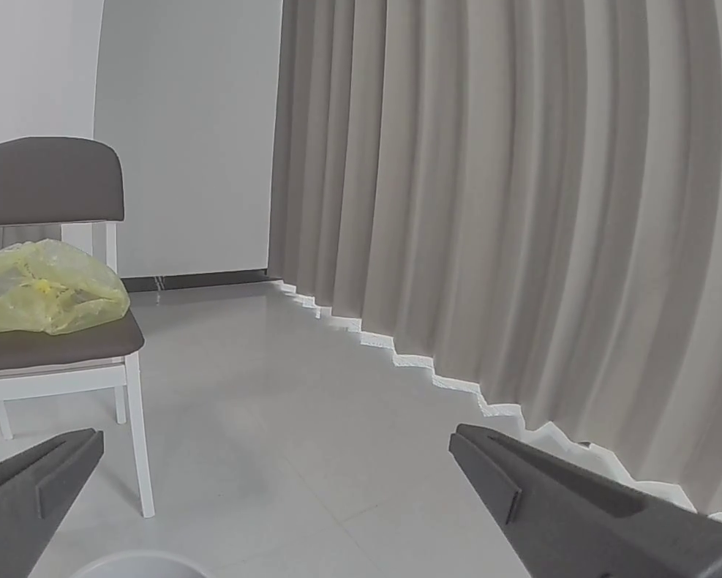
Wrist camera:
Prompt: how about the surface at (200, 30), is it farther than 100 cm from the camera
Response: yes

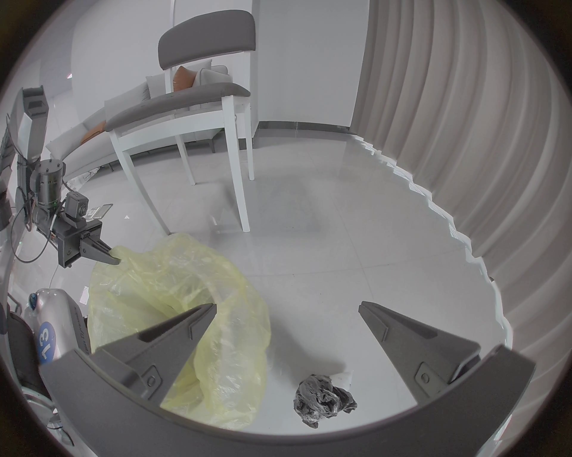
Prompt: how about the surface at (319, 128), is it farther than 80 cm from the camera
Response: yes

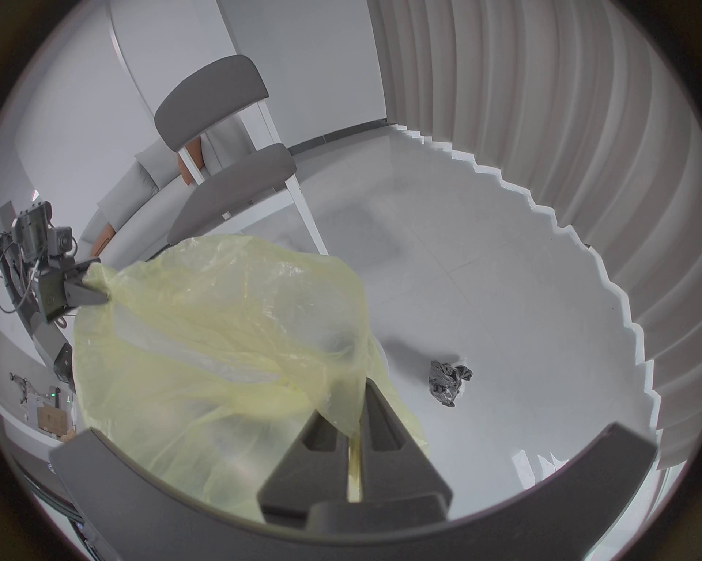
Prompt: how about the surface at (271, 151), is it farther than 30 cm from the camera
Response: yes

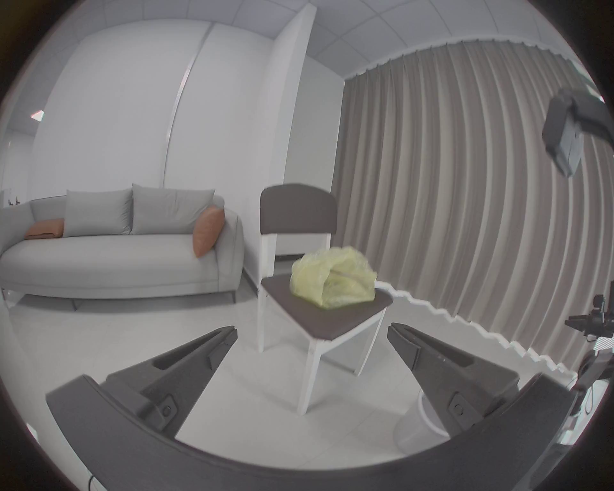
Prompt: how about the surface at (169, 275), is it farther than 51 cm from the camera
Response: yes

